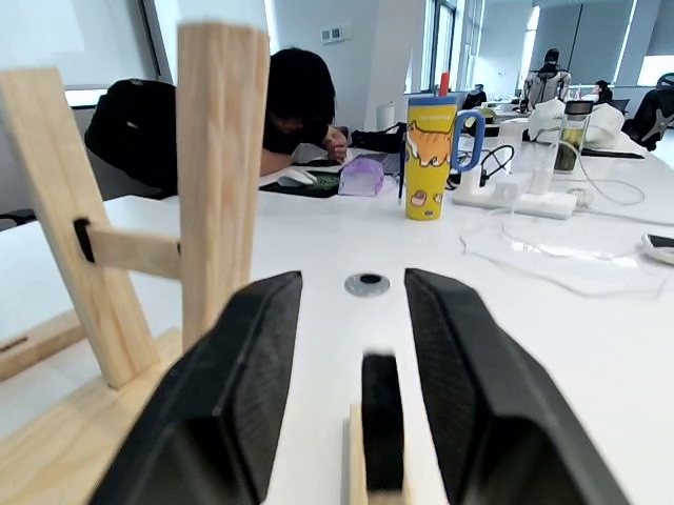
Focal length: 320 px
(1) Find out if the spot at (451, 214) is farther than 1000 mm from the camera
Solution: no
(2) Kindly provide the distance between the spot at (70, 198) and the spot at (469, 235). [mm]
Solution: approximately 514 mm
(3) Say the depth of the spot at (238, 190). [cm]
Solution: approximately 15.3 cm
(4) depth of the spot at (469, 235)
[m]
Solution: approximately 0.540 m
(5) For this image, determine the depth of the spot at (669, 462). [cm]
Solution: approximately 19.5 cm
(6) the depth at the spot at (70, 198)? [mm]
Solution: approximately 216 mm
